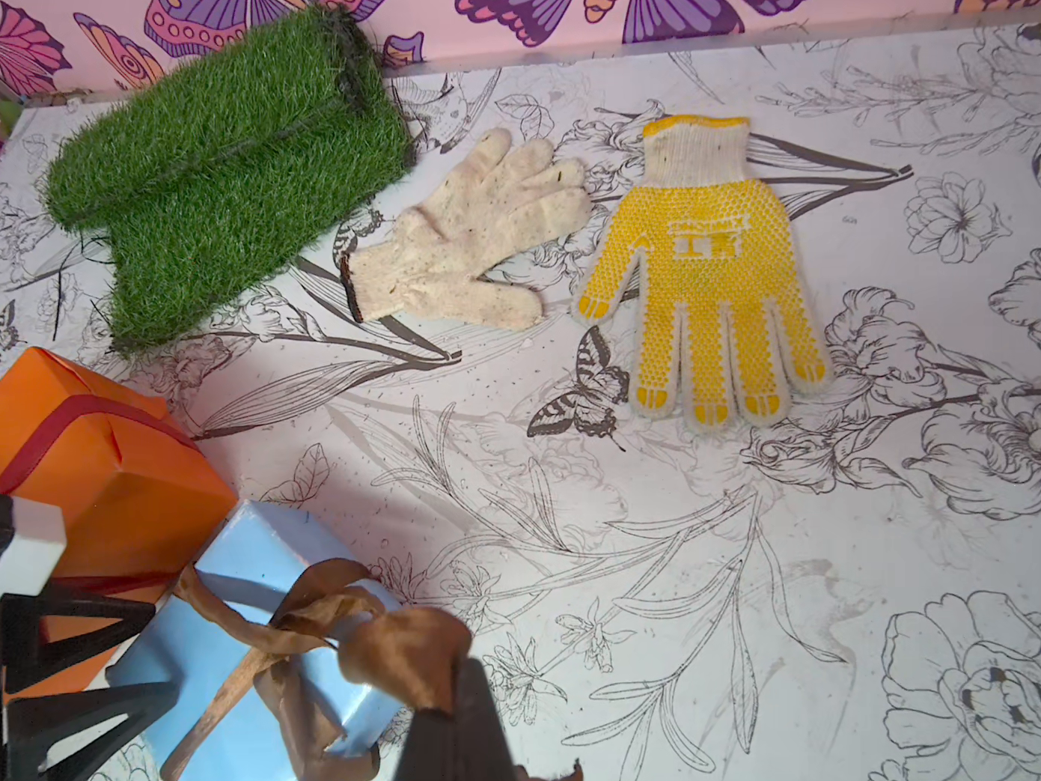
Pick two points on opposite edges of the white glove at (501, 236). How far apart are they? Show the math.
Real size ≈ 17.9 cm
Edges: (414, 314), (582, 164)
Apparent size = sqrt((582 - 414)^2 + (314 - 164)^2) = 225 px
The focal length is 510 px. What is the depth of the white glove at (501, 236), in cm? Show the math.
Distance = focal length * real size / apparent size = 510 * 17.9 / 225 = 40.6 cm
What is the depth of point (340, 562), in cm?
30.9
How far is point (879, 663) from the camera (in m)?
0.275
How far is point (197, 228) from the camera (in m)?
0.492
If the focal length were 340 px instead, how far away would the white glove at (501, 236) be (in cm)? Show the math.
Distance = focal length * real size / apparent size = 340 * 17.9 / 225 = 27.0 cm
